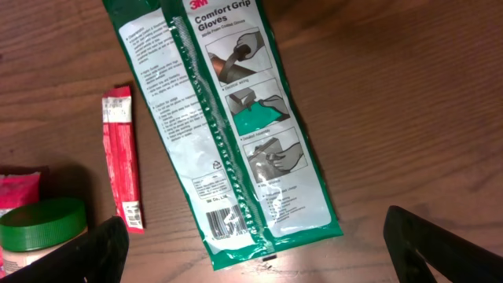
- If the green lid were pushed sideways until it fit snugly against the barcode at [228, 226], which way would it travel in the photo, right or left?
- Right
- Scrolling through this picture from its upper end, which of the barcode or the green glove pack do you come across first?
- The green glove pack
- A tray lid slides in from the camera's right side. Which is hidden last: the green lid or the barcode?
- The green lid
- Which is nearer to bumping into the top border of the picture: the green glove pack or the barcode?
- The green glove pack
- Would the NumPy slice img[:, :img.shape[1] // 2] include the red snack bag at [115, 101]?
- Yes
